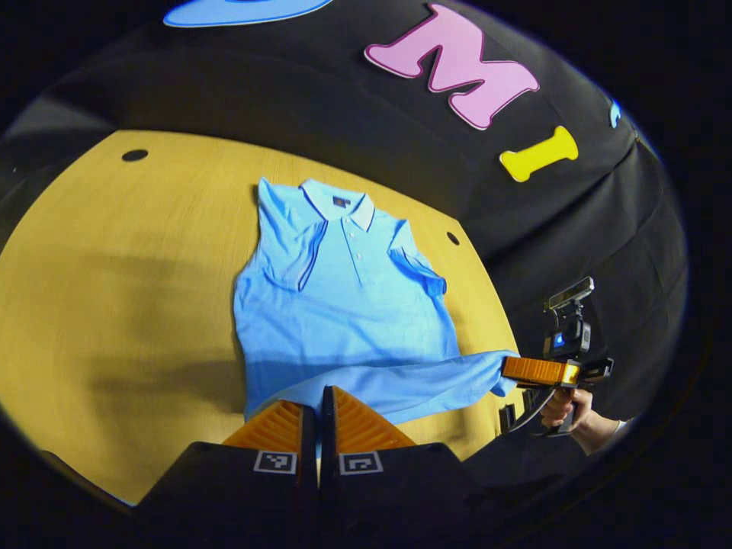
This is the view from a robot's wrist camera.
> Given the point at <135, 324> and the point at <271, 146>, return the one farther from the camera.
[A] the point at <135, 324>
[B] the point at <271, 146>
B
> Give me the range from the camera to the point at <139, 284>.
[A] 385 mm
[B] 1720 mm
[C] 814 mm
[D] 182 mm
D
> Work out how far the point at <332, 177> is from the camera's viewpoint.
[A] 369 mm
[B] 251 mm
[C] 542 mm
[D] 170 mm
C
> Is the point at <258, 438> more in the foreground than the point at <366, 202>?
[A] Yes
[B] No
A
